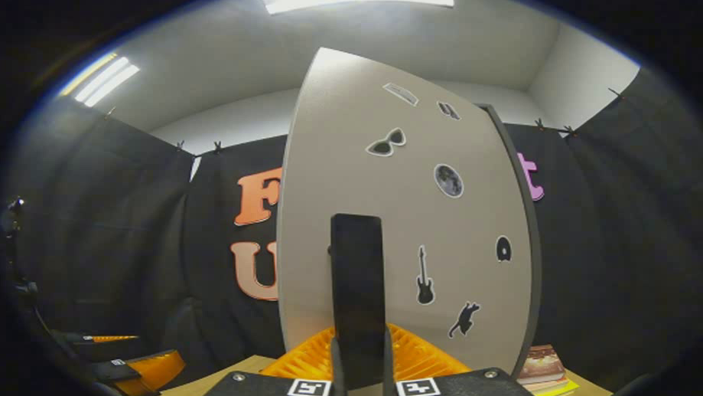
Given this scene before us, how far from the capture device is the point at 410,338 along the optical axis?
105mm

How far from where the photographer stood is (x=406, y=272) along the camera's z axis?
0.156 meters

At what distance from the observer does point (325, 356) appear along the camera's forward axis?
9.1cm

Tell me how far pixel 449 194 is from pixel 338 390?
0.182 m

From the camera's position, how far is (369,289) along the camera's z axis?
131 mm

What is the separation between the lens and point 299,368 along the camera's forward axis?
0.254ft

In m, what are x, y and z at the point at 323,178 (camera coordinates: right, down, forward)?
(-0.018, -0.014, 0.152)

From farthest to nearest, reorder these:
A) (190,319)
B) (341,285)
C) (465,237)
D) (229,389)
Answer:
(190,319) > (465,237) > (341,285) > (229,389)

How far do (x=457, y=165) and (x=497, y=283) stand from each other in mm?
132

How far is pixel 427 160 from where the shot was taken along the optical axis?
20.3cm

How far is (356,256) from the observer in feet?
0.449

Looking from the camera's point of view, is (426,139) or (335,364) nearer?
(335,364)

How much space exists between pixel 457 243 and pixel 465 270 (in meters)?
0.027

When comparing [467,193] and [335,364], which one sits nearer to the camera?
[335,364]

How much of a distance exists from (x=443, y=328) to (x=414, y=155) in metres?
0.160

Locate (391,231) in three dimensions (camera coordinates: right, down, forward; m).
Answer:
(0.027, 0.026, 0.163)

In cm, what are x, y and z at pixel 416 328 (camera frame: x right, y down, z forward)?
(4.5, 10.2, 14.2)

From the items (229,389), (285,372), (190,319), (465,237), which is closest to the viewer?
(229,389)

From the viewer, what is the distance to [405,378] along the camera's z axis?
0.067 metres

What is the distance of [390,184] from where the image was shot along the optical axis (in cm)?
17.7

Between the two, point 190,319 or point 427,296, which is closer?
point 427,296

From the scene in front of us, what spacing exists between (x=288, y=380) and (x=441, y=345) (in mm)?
134

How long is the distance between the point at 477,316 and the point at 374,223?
131mm
